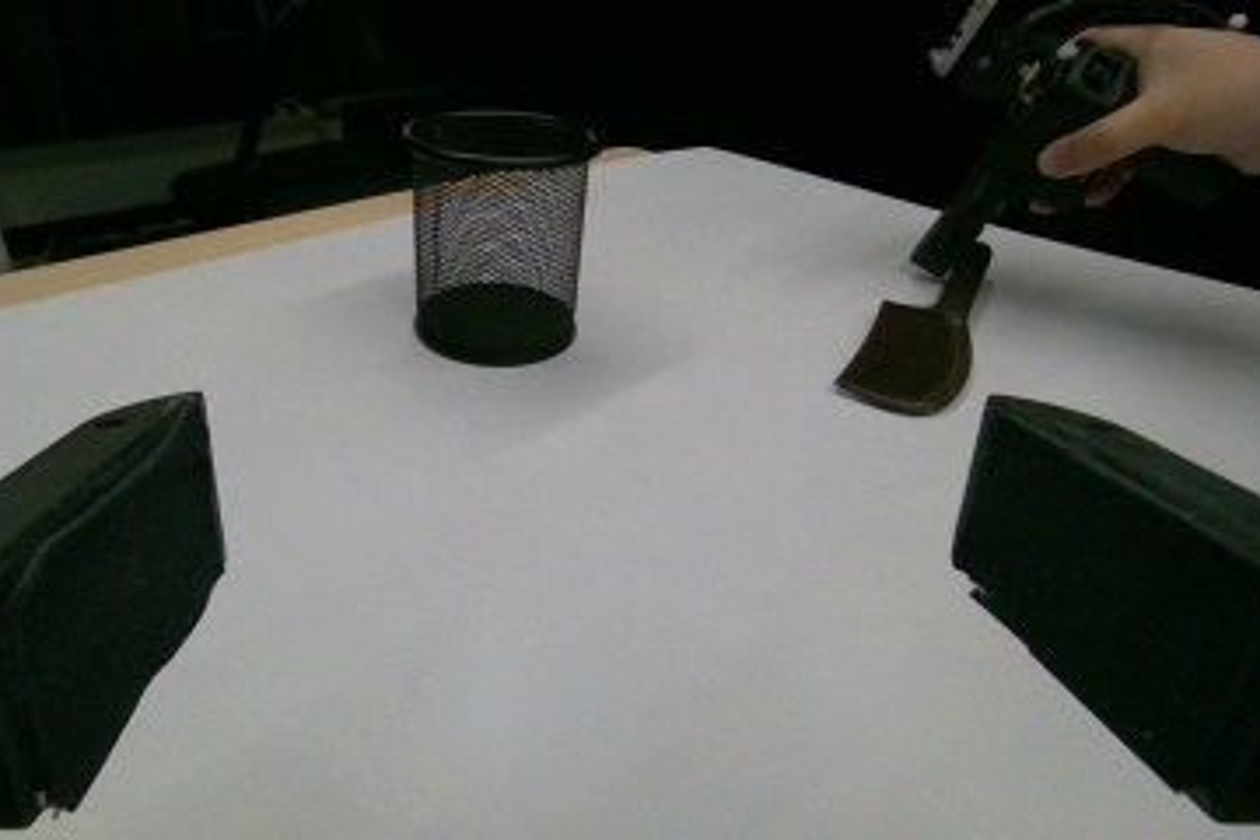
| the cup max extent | 0.126 m |
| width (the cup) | 0.073 m |
